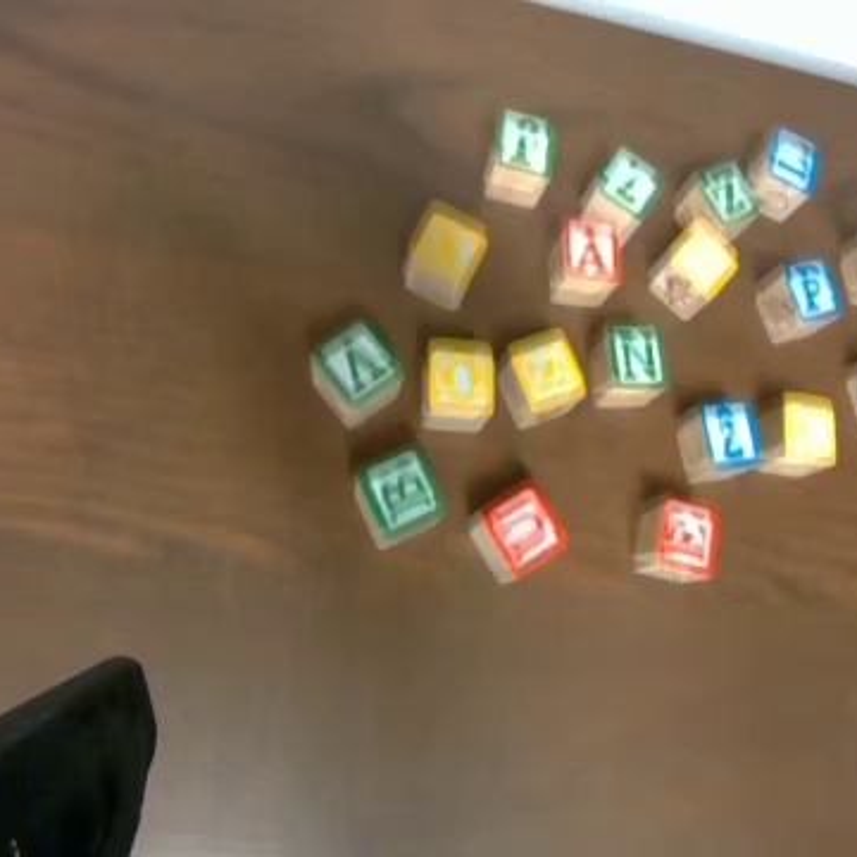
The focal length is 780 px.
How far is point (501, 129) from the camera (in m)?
0.40
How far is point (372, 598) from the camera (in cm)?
35.2
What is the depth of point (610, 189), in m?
0.41
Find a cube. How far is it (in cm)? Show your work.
Location: (451, 241)
Endpoints: (423, 295), (464, 214)
Size in the image = √((464 − 423)² + (295 − 214)²) = 91 px
Physical size ≈ 4.4 cm
Depth = focal length × physical size / size in the image = 780 × 4.4 / 91 = 37.7 cm
